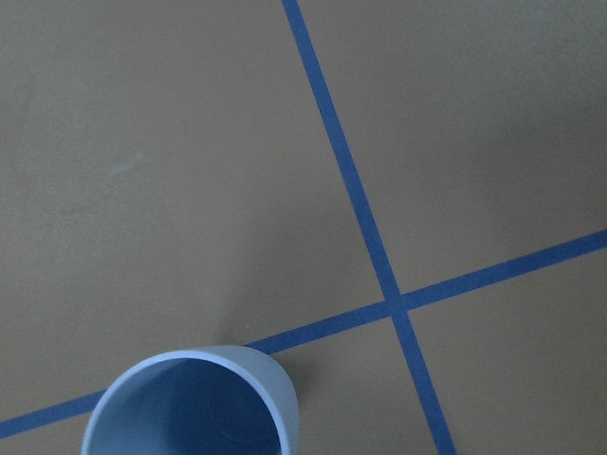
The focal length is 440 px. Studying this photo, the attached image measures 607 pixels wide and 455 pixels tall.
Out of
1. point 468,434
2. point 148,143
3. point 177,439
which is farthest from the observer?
point 148,143

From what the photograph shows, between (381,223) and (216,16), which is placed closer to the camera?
(381,223)

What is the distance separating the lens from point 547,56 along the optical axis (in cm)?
28.0

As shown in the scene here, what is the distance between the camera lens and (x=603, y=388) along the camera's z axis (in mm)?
249

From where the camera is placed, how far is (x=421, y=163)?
0.912 ft

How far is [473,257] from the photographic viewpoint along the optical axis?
0.874 ft

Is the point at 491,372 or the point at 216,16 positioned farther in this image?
the point at 216,16

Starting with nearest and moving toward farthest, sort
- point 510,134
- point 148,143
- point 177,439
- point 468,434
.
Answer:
point 177,439
point 468,434
point 510,134
point 148,143

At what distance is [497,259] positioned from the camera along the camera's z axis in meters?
0.265

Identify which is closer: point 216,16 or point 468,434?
point 468,434

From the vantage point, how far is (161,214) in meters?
0.290

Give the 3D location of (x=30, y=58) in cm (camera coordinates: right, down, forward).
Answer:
(-19.8, -12.5, 31.8)

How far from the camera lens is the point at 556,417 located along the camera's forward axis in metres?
0.249

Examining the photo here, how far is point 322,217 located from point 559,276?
0.144m

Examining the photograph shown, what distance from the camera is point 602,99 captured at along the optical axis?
0.894 ft

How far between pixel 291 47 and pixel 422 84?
0.091m

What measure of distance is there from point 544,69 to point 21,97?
0.356 m

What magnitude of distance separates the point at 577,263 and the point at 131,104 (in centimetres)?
30.3

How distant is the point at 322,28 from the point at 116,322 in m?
0.237

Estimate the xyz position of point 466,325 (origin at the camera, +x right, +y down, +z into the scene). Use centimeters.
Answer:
(9.6, 5.7, 26.1)

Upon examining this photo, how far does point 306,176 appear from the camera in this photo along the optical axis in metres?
0.284

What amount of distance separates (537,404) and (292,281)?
15.8 cm

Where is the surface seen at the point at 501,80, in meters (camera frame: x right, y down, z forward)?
(0.126, -0.096, 0.281)
